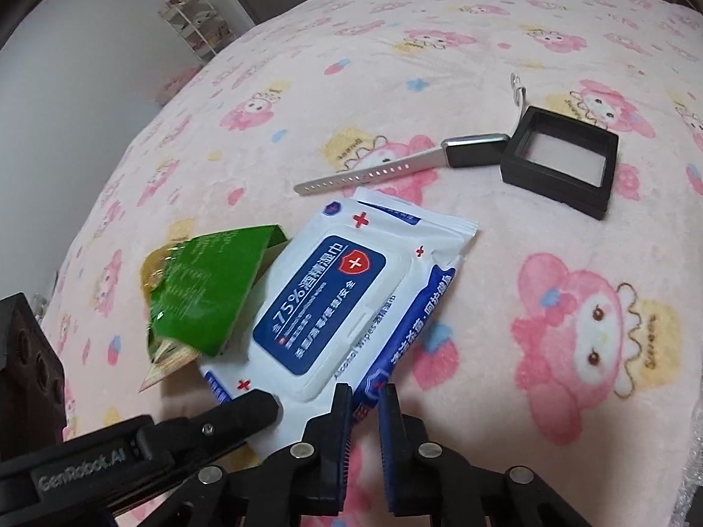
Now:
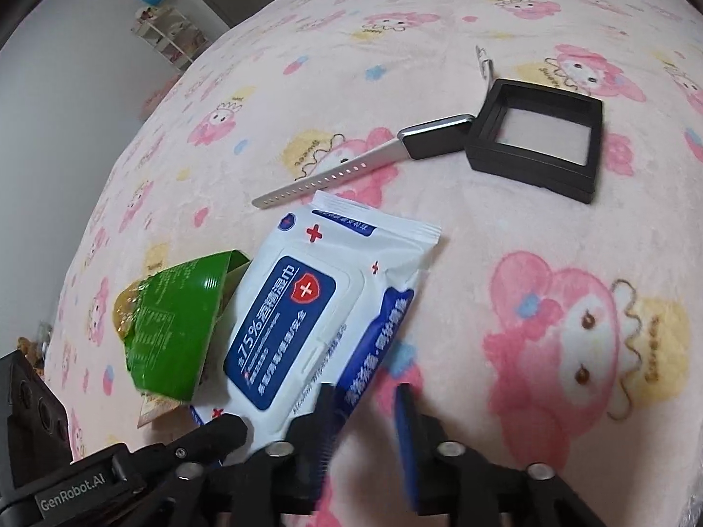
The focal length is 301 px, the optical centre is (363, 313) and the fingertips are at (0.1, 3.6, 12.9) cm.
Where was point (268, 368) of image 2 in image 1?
[310, 332]
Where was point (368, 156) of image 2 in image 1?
[411, 159]
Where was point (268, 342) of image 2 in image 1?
[311, 308]
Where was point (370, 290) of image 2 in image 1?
[416, 268]
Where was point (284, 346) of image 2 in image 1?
[330, 311]
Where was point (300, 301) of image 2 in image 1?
[348, 273]
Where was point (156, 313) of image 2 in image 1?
[191, 270]
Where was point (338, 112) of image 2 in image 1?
[381, 116]
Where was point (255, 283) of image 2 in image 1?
[296, 259]
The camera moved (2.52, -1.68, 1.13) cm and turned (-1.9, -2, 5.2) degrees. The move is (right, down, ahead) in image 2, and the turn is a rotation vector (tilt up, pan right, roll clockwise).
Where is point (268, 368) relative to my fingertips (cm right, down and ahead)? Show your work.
Match in image 1: (310, 332)
Lens distortion: small
With the camera's turn undone = (310, 332) rotated by (1.9, 2, -5.2) degrees = (322, 326)
Disparity in x = 322 - 268 = 54 px
Pixels from centre = 322 - 363 = -41 px
Depth = (focal length · move right - pixels from centre · move ahead) / disparity = (301 · 2.52 - (-41) · 1.13) / 54 = (758.52 - (-46.33)) / 54 = 804.85 / 54 = 14.9 cm
Right of the camera ≈ -4.9 cm
Down from the camera ≈ 2.8 cm
Offset = (right, down, depth) - fingertips = (-4.9, 2.8, 14.9) - (0.1, 3.6, 12.9) = (-5.0, -0.8, 2.0) cm
Would the fingertips close on that exact spot? no
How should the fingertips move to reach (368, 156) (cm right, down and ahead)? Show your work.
Match in image 1: (411, 159)
Lens distortion: too large to triangulate
Depth ≈ 16.1 cm
Right of the camera ≈ 0.2 cm
Down from the camera ≈ -9.3 cm
Offset = (right, down, depth) - fingertips = (0.2, -9.3, 16.1) - (0.1, 3.6, 12.9) = (0.1, -12.9, 3.2) cm
Would the fingertips close on that exact spot? no
